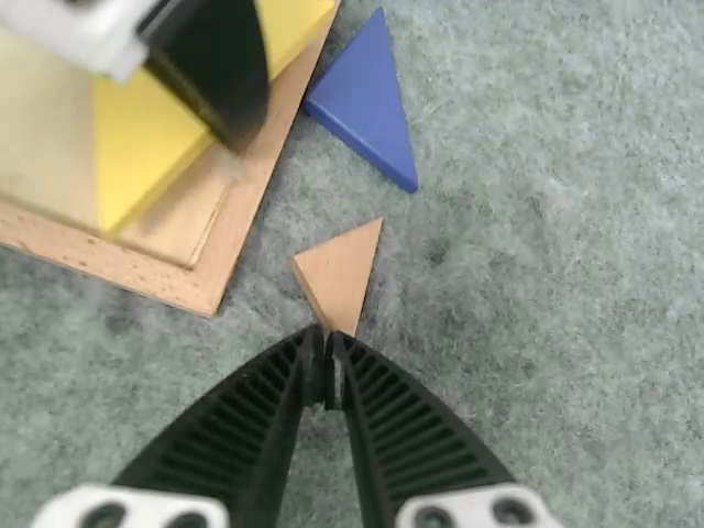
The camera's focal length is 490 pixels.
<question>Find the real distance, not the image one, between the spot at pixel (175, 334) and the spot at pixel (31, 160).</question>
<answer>Approx. 6.1cm</answer>
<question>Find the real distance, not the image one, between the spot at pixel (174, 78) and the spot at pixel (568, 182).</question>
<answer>Approx. 15.7cm</answer>
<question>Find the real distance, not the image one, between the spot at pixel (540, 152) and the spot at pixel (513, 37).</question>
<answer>Approx. 5.0cm</answer>
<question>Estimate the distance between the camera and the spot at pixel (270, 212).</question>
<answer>Approx. 15.9cm</answer>
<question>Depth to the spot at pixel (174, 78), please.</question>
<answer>Approx. 10.0cm</answer>
